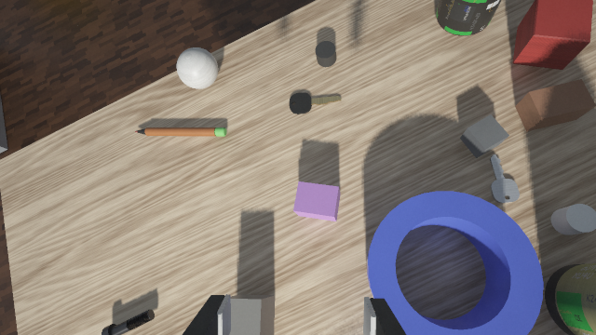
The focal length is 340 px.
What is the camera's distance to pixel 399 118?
0.326 metres

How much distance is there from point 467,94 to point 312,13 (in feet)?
0.622

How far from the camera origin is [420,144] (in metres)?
0.315

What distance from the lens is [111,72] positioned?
122.3 cm

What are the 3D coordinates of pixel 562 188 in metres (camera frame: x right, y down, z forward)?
(0.223, 0.018, 0.283)

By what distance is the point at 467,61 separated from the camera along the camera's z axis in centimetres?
33.1

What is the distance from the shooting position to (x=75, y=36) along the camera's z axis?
4.289ft

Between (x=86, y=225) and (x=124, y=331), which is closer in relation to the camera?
(x=124, y=331)

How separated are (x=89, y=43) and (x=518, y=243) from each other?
1513 mm

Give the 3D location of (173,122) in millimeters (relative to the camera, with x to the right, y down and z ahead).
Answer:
(-137, -50, 370)

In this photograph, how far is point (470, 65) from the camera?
0.329 metres

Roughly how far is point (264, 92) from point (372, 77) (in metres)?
0.113

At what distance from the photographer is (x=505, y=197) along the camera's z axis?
288 mm

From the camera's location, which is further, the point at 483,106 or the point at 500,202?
the point at 483,106

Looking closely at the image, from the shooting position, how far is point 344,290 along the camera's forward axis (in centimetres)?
28.9

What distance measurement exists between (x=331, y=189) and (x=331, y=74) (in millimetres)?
134

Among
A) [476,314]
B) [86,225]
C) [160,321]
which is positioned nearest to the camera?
[476,314]
